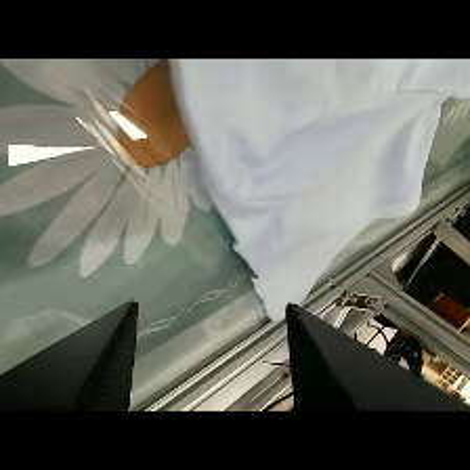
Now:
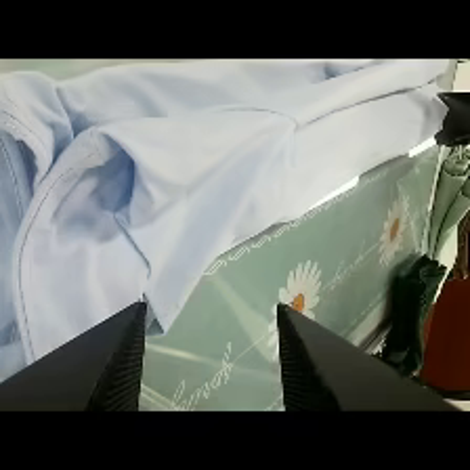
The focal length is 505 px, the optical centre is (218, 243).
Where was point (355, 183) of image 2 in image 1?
out of view
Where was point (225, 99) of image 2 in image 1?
out of view
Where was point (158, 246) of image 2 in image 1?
out of view
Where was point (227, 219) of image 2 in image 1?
out of view
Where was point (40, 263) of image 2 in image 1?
out of view
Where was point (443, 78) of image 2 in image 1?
out of view
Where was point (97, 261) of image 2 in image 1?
out of view
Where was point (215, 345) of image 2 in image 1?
out of view
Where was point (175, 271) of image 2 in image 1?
out of view
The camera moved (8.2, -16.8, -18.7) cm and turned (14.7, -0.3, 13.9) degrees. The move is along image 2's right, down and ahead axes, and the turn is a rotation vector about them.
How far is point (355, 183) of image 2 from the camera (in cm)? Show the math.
Same point in image 1: out of view, so can't triangulate
Depth ≈ 61.9 cm
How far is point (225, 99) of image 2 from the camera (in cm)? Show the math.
Same point in image 1: out of view, so can't triangulate
Depth ≈ 36.5 cm
